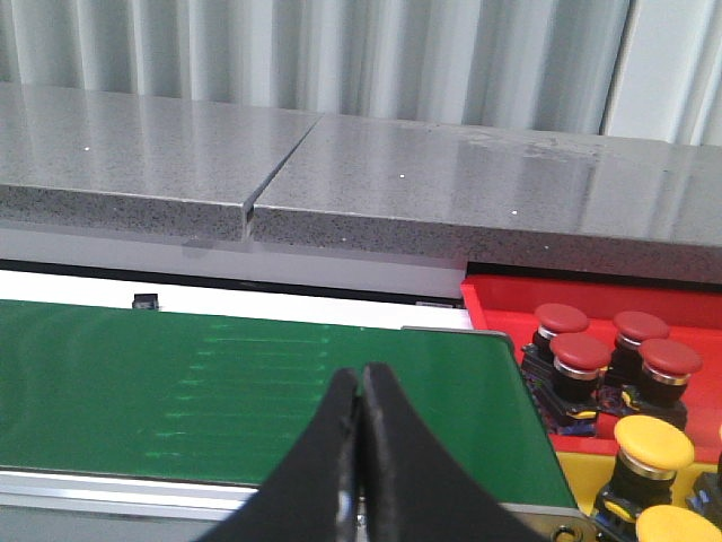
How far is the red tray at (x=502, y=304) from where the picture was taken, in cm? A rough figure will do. Around 56 centimetres.
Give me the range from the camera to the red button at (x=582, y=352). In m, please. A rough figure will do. Depth: 0.36 metres.
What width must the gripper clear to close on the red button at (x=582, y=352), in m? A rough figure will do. About 0.04 metres.
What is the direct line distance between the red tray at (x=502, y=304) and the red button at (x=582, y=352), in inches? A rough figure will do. It comes to 8 inches.
